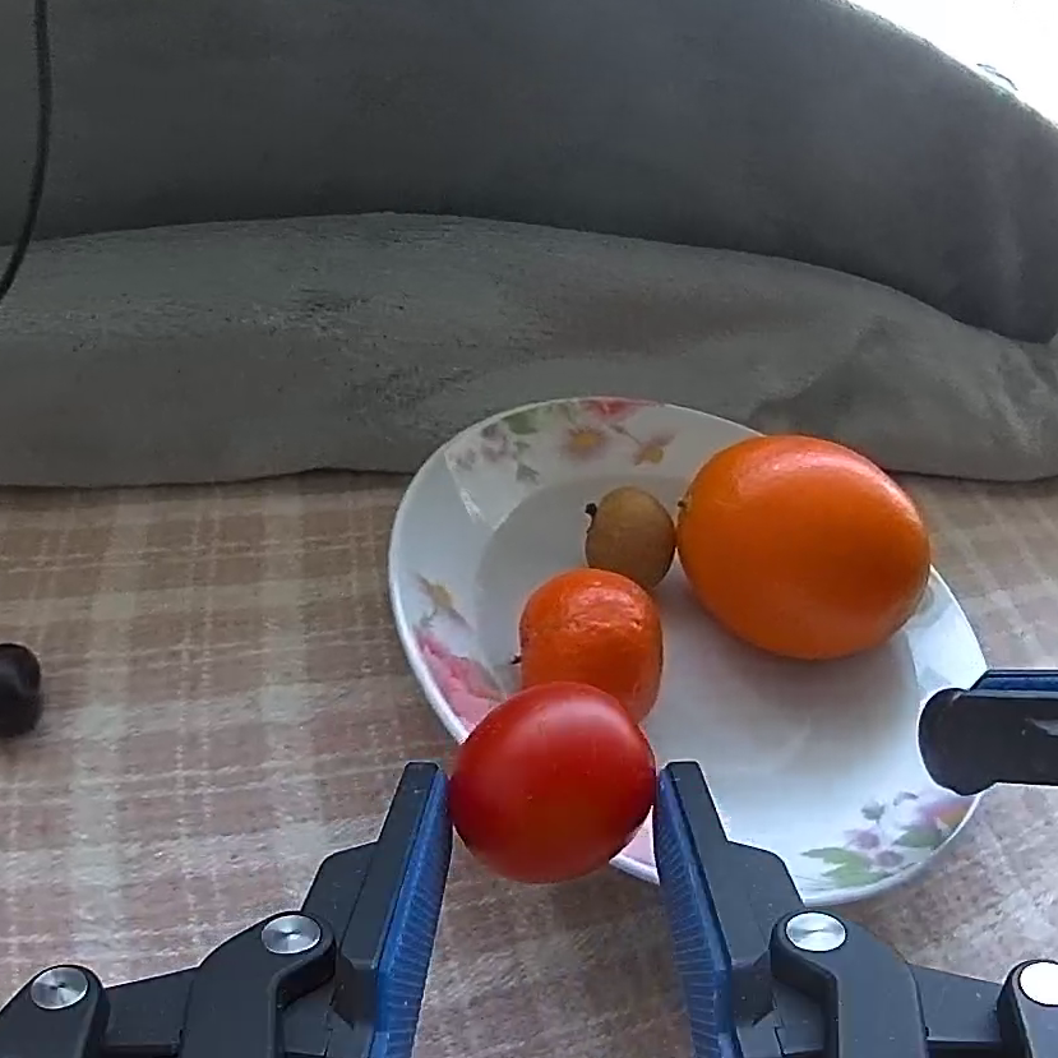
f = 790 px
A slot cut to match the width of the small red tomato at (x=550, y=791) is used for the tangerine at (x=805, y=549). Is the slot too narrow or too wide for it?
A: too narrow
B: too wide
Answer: A
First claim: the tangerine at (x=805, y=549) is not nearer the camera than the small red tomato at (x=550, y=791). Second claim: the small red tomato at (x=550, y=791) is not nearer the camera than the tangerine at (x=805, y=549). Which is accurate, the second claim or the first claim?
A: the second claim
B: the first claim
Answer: B
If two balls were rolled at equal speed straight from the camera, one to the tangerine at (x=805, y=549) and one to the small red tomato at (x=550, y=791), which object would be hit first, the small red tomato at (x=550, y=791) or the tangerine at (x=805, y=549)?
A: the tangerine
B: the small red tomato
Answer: B
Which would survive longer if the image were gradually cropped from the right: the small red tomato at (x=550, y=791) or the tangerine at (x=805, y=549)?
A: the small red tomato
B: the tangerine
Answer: A
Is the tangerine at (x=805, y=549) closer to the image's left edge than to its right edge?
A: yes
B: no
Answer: B
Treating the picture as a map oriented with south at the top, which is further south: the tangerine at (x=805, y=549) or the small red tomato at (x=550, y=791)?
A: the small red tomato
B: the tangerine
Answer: B
